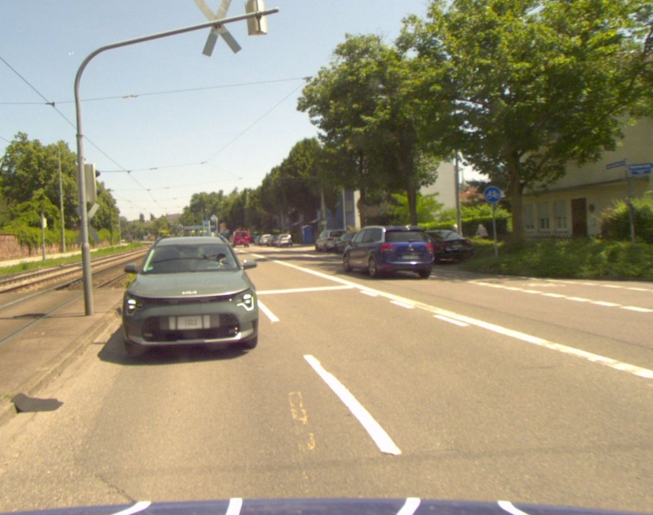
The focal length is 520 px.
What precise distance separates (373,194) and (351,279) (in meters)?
31.1

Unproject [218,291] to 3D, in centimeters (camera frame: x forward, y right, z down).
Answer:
(663, -144, 43)

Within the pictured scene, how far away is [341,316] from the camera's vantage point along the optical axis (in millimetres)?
10255

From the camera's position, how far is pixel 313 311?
10875mm

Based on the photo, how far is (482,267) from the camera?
19.8m

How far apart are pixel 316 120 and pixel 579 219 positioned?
1973 centimetres

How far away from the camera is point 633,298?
41.4 ft

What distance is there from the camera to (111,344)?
26.5ft

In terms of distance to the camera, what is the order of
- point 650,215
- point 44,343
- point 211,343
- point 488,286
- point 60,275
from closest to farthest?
1. point 211,343
2. point 44,343
3. point 488,286
4. point 650,215
5. point 60,275

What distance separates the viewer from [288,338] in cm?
834

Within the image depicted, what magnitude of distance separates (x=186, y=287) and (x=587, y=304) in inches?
334

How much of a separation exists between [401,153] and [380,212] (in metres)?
16.1

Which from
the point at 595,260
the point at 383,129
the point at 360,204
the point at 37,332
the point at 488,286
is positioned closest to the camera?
the point at 37,332

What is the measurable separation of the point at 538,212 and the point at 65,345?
1243 inches

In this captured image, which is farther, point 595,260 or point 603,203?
point 603,203

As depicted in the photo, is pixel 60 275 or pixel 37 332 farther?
pixel 60 275

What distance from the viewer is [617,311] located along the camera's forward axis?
418 inches

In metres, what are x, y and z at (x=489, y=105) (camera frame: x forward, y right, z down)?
(22.60, 6.36, -6.23)

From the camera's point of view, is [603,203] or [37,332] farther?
[603,203]

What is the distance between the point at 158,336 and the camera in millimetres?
6121

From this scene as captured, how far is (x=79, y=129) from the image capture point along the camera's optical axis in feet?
30.4

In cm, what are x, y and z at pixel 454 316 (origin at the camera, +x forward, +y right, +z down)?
(1001, 217, 104)

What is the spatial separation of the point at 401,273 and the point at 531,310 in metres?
4.57
